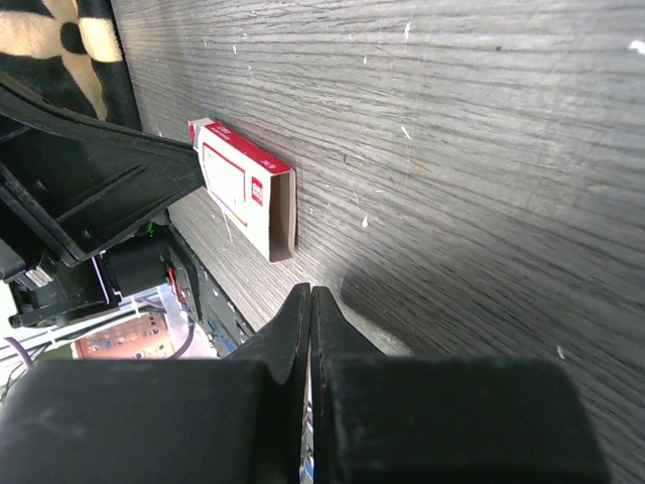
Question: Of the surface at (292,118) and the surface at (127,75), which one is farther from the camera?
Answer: Probably the surface at (127,75).

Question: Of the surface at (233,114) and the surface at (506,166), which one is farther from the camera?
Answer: Probably the surface at (233,114).

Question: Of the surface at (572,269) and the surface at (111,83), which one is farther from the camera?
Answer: Probably the surface at (111,83).

